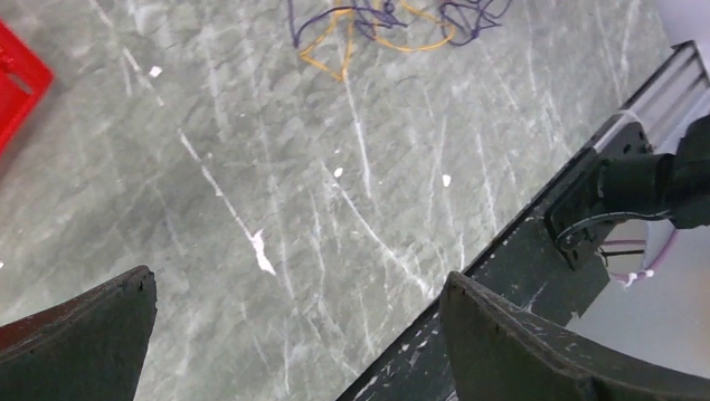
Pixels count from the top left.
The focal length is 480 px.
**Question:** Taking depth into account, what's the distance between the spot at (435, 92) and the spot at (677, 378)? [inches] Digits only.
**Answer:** 14.5

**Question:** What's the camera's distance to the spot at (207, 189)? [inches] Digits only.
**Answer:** 12.0

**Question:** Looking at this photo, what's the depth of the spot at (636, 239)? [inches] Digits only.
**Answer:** 21.6

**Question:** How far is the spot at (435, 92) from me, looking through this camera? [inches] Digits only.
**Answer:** 16.6

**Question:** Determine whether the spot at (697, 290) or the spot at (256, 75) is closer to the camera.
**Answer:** spot at (256, 75)

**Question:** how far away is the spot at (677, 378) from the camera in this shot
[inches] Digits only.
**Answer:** 2.9

